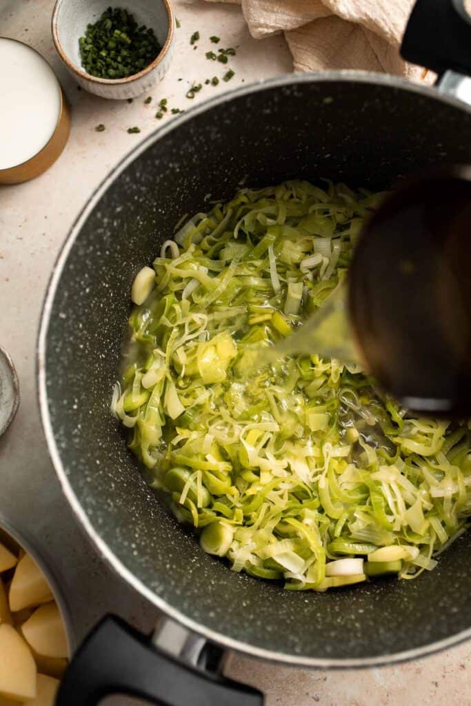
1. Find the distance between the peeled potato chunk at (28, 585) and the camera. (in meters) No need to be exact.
0.58 m or so.
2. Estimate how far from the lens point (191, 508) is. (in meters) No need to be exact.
That's 0.56 m.
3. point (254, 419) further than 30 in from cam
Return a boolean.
False
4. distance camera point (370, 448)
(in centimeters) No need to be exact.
58 cm, roughly.
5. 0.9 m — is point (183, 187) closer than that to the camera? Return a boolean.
True
